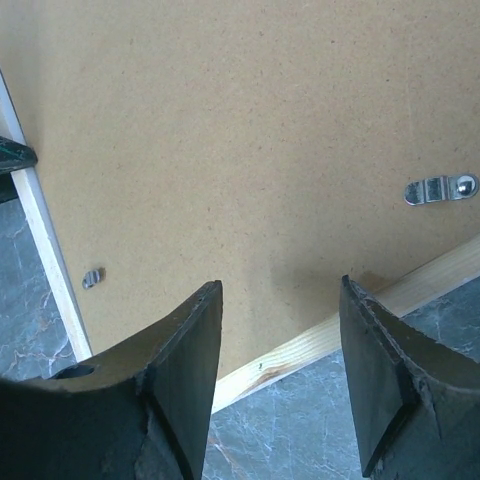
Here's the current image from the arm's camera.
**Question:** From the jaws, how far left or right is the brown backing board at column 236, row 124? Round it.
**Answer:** 2 cm to the left

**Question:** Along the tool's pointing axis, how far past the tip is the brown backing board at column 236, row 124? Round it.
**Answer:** 8 cm

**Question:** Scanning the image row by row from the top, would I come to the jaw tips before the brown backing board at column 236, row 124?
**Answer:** no

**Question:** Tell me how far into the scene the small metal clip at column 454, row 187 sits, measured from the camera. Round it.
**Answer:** 14 cm

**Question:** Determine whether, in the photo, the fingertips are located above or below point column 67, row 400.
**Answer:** above

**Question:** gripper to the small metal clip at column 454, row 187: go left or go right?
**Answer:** right

